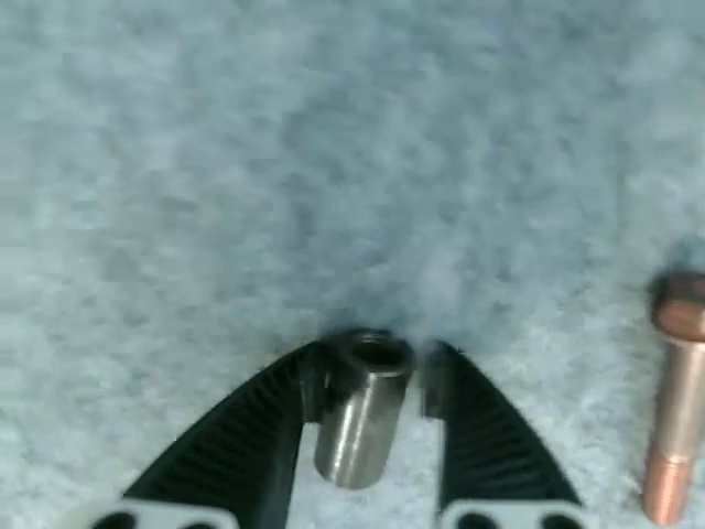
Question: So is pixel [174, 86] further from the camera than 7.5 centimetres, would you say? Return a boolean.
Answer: True

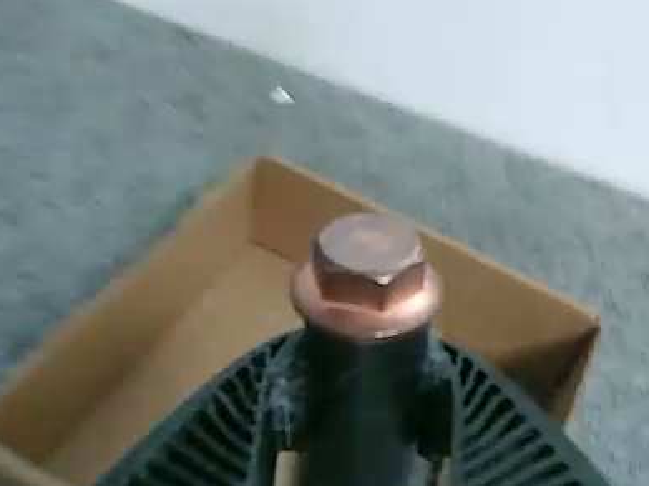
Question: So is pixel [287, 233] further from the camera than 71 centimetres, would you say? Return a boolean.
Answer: False

